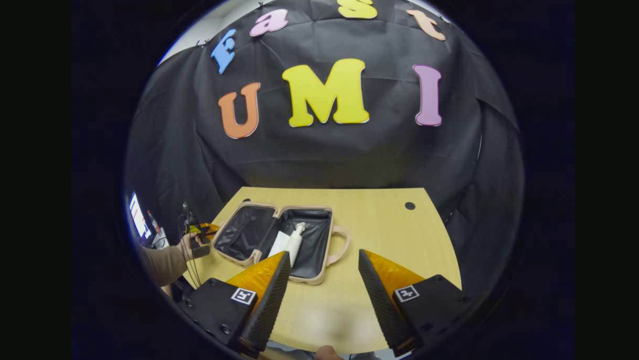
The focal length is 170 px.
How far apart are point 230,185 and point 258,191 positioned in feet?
0.867

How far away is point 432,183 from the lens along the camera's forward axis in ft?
2.423

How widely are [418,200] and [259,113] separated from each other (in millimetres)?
947

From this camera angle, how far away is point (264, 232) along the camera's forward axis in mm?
569

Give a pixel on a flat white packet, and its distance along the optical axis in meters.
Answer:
(278, 243), 0.548 meters

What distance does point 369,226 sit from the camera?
0.620m

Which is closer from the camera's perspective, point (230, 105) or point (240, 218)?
point (240, 218)

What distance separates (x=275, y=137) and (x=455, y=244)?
1.468 meters

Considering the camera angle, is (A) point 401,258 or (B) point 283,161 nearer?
(A) point 401,258

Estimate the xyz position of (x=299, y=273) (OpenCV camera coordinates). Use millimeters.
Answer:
(-66, 329, 434)

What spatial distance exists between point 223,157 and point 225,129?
217 mm

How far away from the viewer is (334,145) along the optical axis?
0.742 m

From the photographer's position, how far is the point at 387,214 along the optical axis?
66.5 cm

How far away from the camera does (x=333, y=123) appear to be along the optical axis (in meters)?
0.689

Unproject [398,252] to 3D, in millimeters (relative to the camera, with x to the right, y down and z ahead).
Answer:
(277, 293, 480)

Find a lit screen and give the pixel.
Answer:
(136, 220)

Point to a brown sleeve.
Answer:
(163, 263)

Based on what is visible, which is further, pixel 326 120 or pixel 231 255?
pixel 326 120

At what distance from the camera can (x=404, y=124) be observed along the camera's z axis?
614 mm

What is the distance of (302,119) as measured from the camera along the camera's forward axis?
2.313 feet
